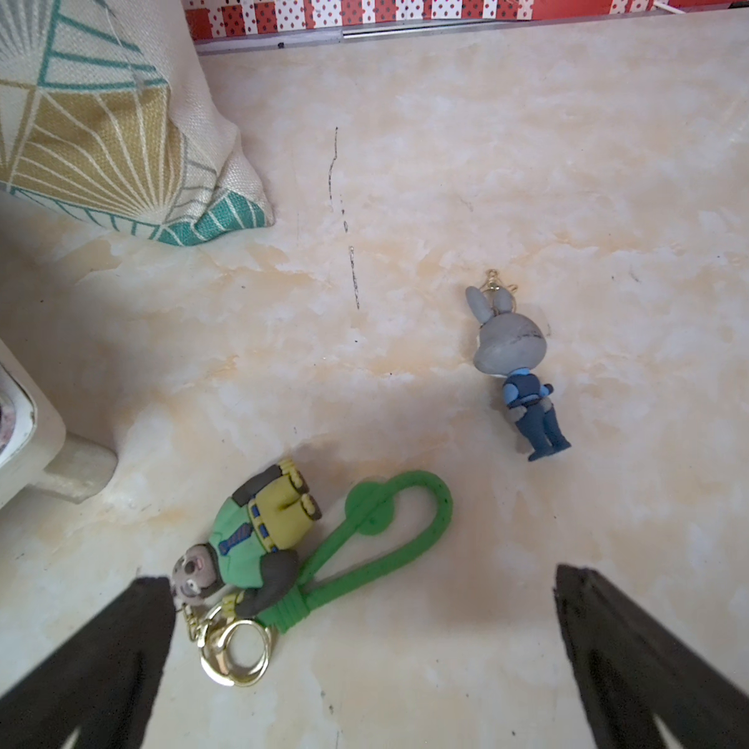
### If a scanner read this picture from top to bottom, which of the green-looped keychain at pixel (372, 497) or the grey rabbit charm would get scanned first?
The grey rabbit charm

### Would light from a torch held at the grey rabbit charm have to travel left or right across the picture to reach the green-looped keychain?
Left

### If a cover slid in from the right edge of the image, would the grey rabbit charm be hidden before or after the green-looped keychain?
Before

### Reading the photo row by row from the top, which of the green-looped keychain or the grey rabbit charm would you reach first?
The grey rabbit charm

